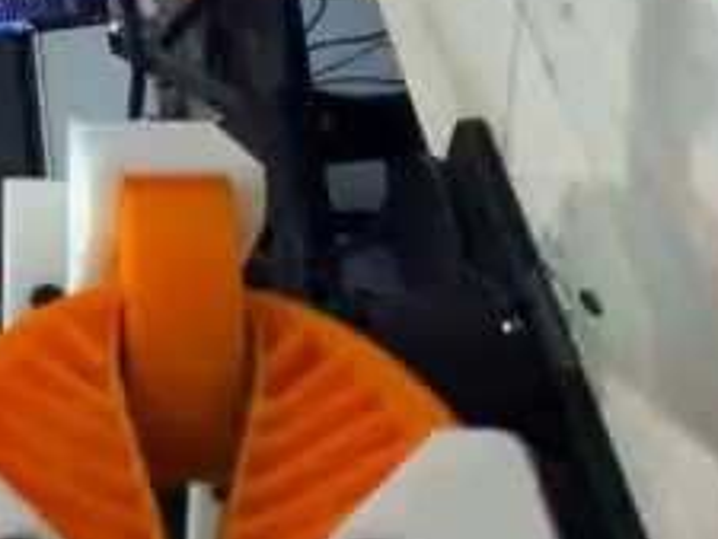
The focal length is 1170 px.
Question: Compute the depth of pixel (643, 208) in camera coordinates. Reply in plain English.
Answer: 0.378 m from the camera.

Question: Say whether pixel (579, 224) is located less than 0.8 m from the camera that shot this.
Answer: Yep

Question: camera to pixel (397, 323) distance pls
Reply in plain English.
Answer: Approximately 0.450 m.

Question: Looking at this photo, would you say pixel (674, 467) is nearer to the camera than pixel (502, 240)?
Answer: Yep

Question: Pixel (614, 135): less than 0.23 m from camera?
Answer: Nope

